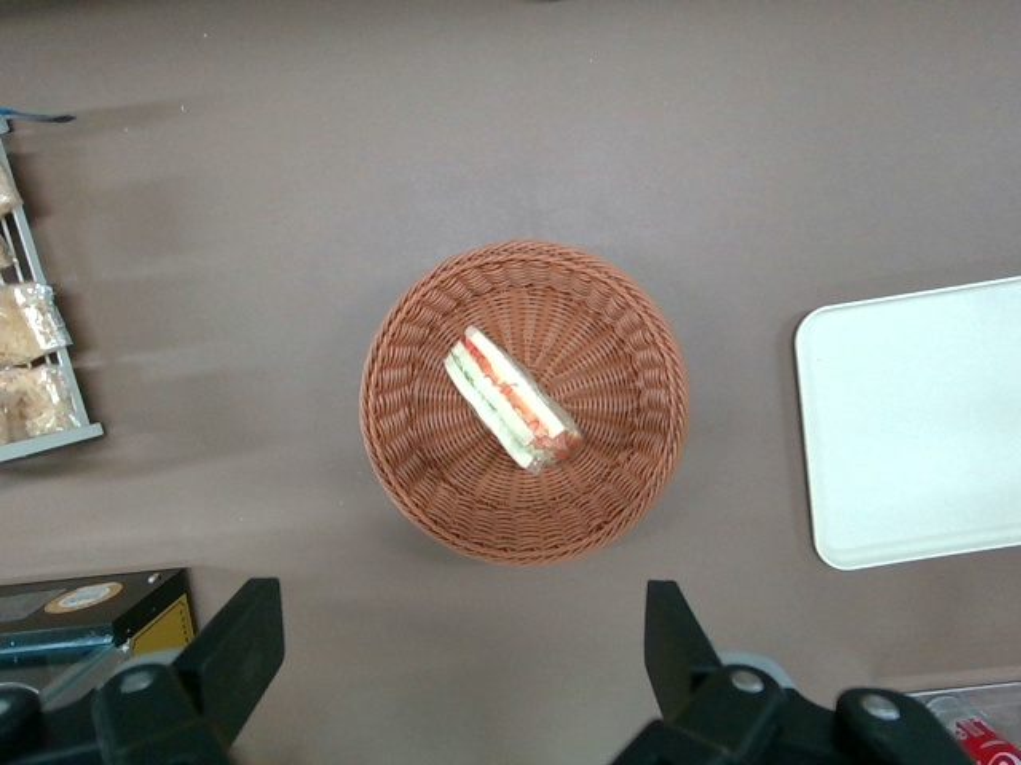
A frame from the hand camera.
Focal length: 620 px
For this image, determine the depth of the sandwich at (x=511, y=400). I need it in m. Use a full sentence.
From the viewpoint of this photo, the sandwich at (x=511, y=400) is 0.508 metres away.
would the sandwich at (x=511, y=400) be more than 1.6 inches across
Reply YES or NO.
YES
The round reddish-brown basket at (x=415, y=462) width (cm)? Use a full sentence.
The true width of the round reddish-brown basket at (x=415, y=462) is 29.3 centimetres.
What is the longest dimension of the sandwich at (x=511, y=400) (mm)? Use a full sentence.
The span of the sandwich at (x=511, y=400) along its longest direction is 137 millimetres.
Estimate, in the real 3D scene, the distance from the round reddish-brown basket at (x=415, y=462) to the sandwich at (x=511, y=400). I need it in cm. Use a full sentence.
The estimated distance from the sandwich at (x=511, y=400) to the round reddish-brown basket at (x=415, y=462) is 14.1 centimetres.
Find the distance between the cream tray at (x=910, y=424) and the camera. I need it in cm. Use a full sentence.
The cream tray at (x=910, y=424) lies at roughly 60.6 centimetres from the camera.
